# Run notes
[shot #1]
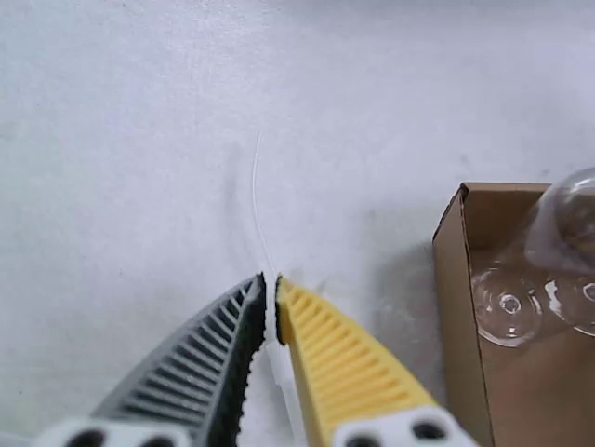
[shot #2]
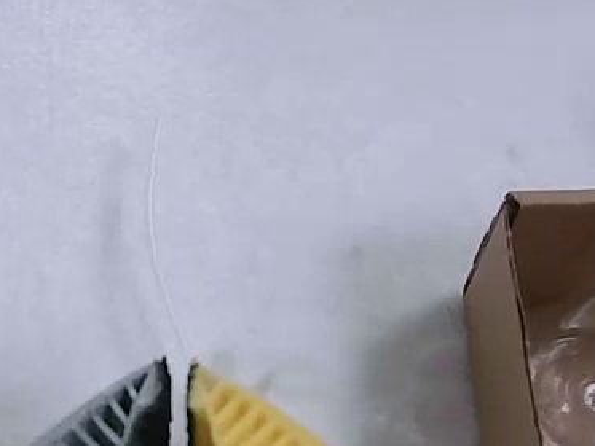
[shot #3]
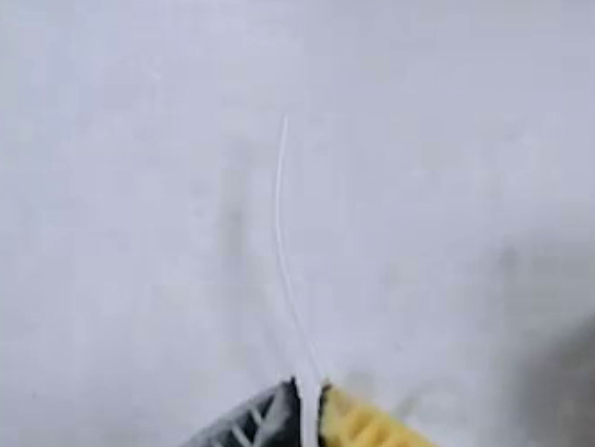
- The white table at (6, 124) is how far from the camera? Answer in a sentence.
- It's about 10.0 in away.
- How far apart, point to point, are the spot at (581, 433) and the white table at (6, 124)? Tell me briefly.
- Close to 7.4 in.
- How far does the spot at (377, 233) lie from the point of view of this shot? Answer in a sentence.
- That's 8.7 in.
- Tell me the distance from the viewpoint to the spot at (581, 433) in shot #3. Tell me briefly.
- About 7.3 in.
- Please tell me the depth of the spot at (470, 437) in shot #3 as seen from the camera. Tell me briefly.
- Close to 7.4 in.
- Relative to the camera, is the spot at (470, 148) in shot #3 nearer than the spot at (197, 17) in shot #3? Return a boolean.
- True
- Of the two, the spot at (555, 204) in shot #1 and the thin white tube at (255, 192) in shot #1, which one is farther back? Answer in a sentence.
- The thin white tube at (255, 192) in shot #1 is farther.
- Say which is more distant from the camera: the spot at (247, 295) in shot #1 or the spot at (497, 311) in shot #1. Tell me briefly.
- The spot at (497, 311) in shot #1, I'd say.
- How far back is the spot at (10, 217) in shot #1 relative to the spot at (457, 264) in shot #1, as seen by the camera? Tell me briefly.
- Around 1.6 in, I think.
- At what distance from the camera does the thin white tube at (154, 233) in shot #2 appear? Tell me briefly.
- 8.6 in from the camera.
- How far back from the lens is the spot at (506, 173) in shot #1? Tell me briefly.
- About 9.1 in from the camera.
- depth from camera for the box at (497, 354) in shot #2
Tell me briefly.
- Roughly 7.3 in.
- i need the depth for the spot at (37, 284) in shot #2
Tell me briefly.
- Approximately 8.2 in.
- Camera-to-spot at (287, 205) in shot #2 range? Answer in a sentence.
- That's 8.9 in.
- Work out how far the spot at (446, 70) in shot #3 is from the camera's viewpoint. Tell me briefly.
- Estimated at 9.8 in.
